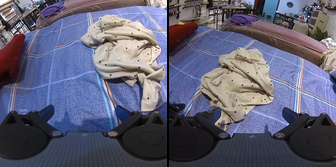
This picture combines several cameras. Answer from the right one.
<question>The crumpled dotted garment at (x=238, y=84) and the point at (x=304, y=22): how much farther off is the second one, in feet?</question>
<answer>8 feet</answer>
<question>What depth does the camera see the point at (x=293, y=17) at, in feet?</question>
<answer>11 feet</answer>
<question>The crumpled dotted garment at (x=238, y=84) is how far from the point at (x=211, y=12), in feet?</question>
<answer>14 feet</answer>
